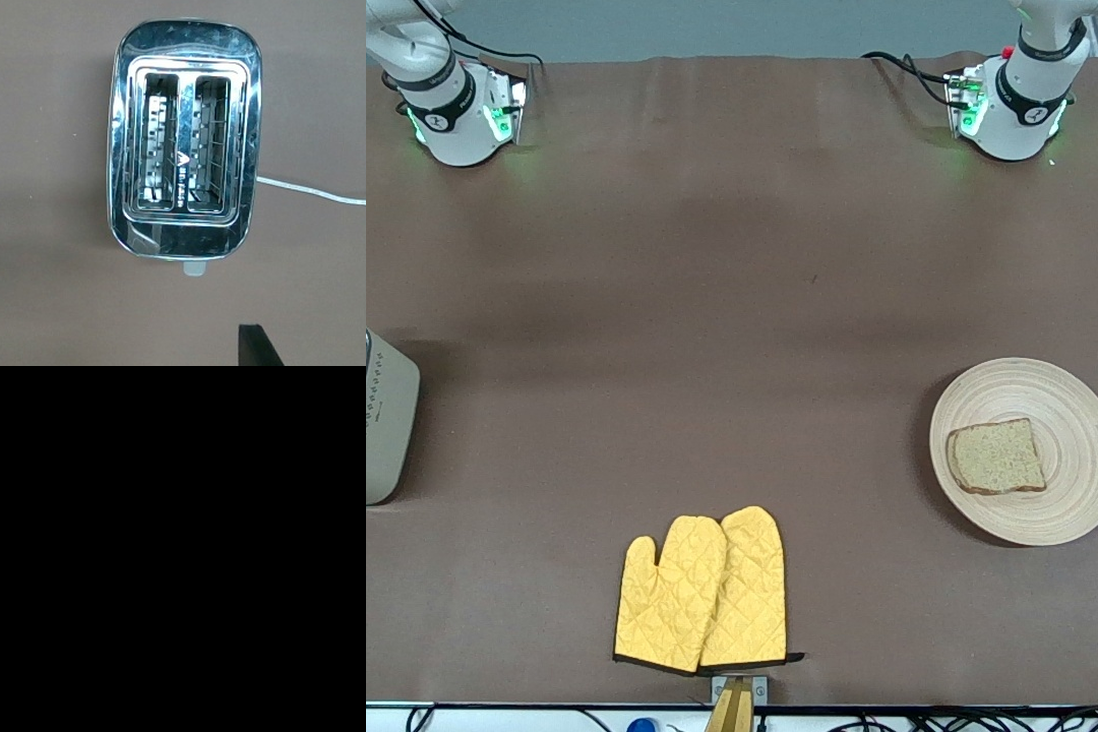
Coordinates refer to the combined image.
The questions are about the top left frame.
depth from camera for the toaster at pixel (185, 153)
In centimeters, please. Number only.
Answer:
46.6
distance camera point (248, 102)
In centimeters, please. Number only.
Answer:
45.9
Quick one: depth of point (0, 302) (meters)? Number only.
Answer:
0.644
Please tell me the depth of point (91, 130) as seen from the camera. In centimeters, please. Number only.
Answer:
62.5
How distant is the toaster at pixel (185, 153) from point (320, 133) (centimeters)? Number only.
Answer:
27.3
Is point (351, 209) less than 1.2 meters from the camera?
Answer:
Yes
